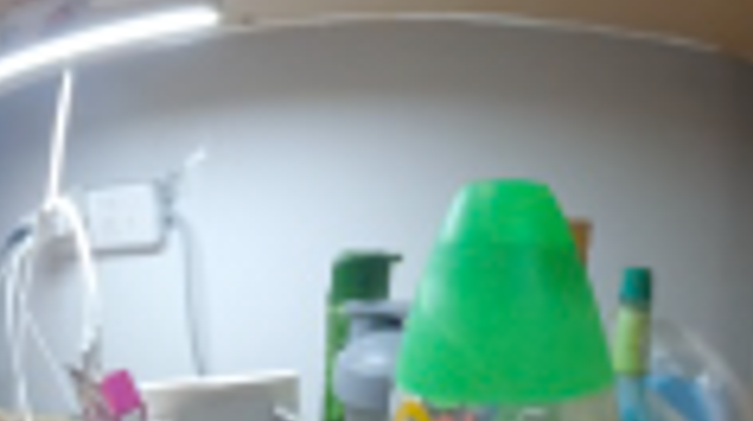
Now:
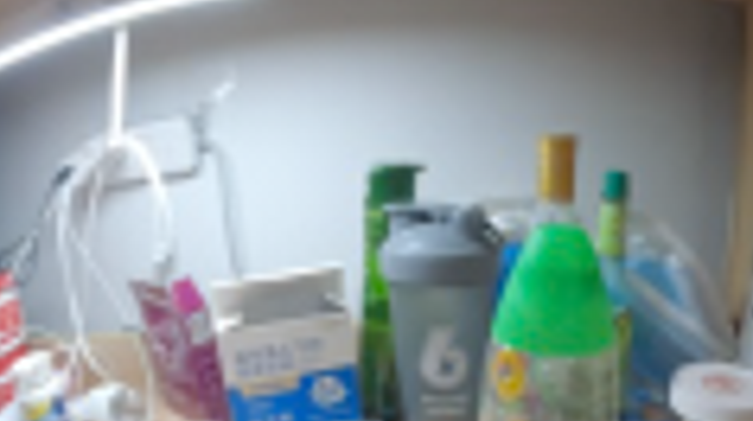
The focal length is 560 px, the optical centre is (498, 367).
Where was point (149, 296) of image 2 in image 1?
[85, 386]
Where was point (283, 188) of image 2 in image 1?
[253, 275]
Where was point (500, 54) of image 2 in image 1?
[503, 131]
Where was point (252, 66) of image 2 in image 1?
[226, 133]
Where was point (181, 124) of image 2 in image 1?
[147, 191]
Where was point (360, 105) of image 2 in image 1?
[342, 184]
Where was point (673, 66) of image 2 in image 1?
[696, 149]
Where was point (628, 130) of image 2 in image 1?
[645, 223]
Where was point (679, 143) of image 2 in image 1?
[702, 238]
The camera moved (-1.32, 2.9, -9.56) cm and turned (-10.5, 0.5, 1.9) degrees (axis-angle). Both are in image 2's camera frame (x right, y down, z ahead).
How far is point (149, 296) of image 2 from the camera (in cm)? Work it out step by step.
In image 1: (85, 386)
Lens distortion: too large to triangulate
Estimated depth ≈ 46.3 cm
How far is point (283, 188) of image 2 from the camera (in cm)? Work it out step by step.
In image 1: (253, 275)
Lens distortion: too large to triangulate
Estimated depth ≈ 63.6 cm
